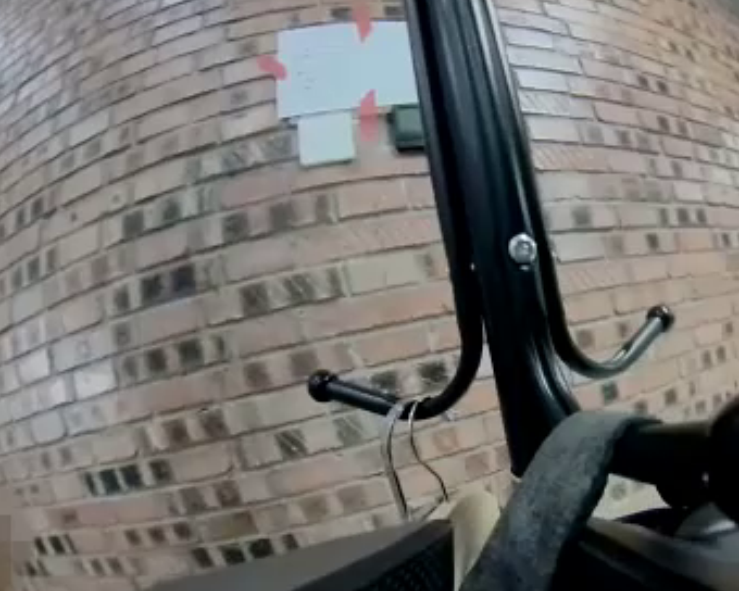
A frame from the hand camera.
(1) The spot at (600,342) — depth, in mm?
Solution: 510mm
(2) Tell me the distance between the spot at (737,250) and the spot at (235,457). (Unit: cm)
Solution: 123.6cm
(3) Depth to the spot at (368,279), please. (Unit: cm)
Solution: 54.7cm
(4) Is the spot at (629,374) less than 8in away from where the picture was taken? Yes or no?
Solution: no
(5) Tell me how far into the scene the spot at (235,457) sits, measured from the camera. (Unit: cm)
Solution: 53.2cm
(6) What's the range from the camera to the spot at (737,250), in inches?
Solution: 20.0in
